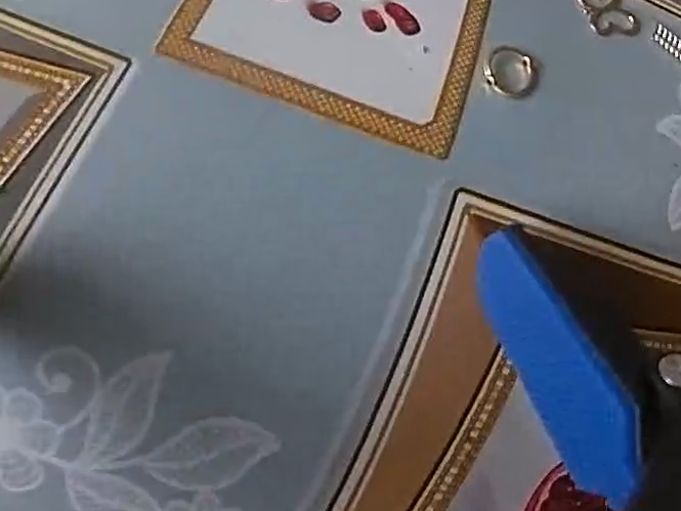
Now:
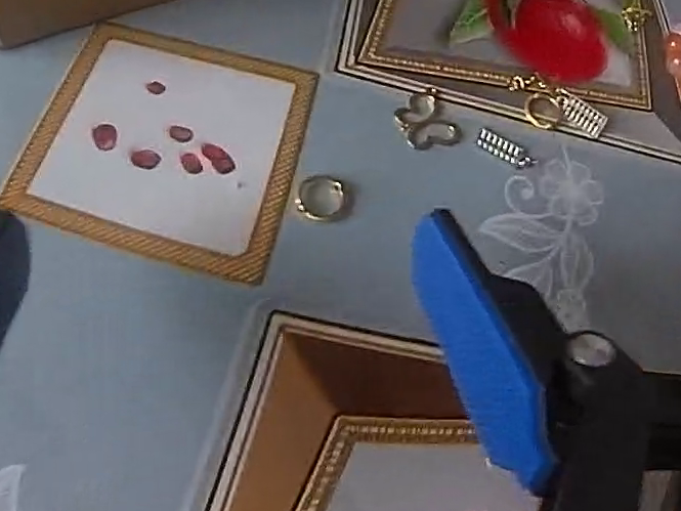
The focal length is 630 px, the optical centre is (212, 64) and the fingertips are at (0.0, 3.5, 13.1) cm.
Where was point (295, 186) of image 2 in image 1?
[483, 56]
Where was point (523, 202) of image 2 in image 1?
out of view
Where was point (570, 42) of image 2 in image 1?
out of view
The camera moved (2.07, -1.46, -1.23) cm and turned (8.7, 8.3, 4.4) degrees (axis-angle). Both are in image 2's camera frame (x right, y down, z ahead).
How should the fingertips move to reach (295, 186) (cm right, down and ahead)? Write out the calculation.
Match in image 1: (483, 56)
Lens distortion: too large to triangulate
Depth by eye ≈ 14.9 cm
Right of the camera = (x − centre x) × depth ÷ focal length = (295 − 212) × 14.9 ÷ 630 = 2.0 cm
Down from the camera = (y − centre y) × depth ÷ focal length = (186 − 64) × 14.9 ÷ 630 = 2.9 cm
Offset = (right, down, depth) − fingertips = (2.0, 2.9, 14.9) − (0.0, 3.5, 13.1) = (2.0, -0.6, 1.8) cm
Between the fingers? no
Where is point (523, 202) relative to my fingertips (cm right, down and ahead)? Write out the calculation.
Match in image 1: out of view, so can't triangulate
Depth by eye ≈ 14.8 cm
Right of the camera ≈ 8.2 cm
Down from the camera ≈ 3.6 cm
Offset = (right, down, depth) − fingertips = (8.2, 3.6, 14.8) − (0.0, 3.5, 13.1) = (8.2, 0.1, 1.7) cm
Between the fingers? no
